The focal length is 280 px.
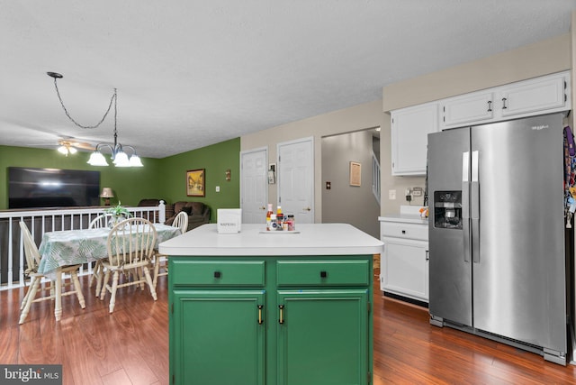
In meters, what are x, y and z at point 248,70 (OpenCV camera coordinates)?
(-0.39, -1.21, 2.76)

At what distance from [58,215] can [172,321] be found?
3.44 metres

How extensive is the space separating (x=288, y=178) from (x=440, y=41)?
3021 millimetres

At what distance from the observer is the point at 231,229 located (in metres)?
1.79

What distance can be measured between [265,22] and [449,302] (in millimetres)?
2613

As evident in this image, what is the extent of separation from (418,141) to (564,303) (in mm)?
1738

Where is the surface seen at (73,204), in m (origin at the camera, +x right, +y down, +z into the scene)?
(-5.54, 0.30, 7.14)

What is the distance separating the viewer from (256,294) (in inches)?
54.7

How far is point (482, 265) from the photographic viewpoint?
2107 mm

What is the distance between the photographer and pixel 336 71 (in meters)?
2.83

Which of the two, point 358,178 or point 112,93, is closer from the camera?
point 112,93

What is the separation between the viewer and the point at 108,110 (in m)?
3.88

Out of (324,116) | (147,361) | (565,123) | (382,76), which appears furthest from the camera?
(324,116)

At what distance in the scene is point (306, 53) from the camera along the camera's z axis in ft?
8.04

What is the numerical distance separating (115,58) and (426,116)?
3.01m

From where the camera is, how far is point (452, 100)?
2695 mm

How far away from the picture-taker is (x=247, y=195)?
567cm

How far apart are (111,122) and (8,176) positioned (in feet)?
13.2

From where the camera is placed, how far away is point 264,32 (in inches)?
83.1

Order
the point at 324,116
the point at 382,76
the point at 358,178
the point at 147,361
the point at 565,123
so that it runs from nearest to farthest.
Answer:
1. the point at 147,361
2. the point at 565,123
3. the point at 382,76
4. the point at 324,116
5. the point at 358,178

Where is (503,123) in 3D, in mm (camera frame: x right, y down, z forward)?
(1574, -506, 2021)

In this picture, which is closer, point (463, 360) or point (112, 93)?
point (463, 360)

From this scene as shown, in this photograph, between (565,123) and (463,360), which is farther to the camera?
(565,123)
